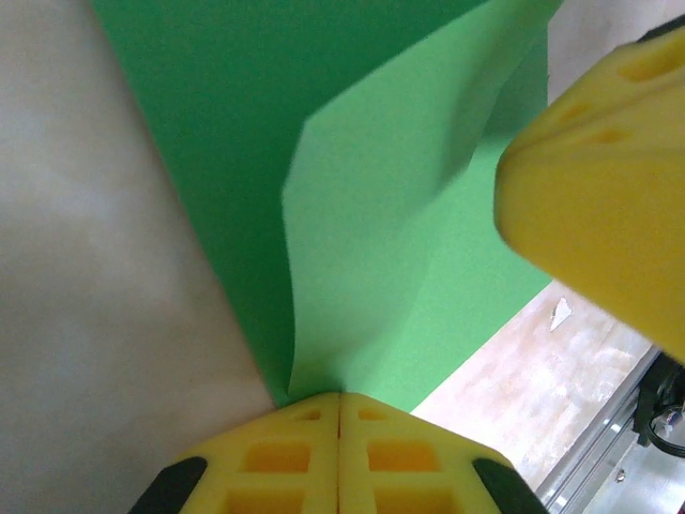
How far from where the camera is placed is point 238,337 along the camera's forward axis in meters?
0.073

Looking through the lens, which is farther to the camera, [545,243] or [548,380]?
[548,380]

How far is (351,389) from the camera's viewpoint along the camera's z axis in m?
0.092

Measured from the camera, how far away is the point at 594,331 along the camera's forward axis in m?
0.187

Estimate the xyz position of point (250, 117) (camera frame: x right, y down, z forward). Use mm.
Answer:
(-11, -18, 53)

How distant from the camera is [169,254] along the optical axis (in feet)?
0.203

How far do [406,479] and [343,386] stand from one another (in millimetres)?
31

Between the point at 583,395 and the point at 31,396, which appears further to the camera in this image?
the point at 583,395

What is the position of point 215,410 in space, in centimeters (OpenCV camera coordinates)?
(-2.1, 2.7, 7.5)

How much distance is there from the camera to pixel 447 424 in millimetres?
129

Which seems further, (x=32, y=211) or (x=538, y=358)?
(x=538, y=358)

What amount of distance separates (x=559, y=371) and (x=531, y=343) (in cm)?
3.8

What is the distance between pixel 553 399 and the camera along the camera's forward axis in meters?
0.181

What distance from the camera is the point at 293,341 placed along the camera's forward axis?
2.98 inches

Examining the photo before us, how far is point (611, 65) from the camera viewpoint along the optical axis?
0.227 feet

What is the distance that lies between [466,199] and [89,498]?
0.092m

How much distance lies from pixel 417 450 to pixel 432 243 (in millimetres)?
40
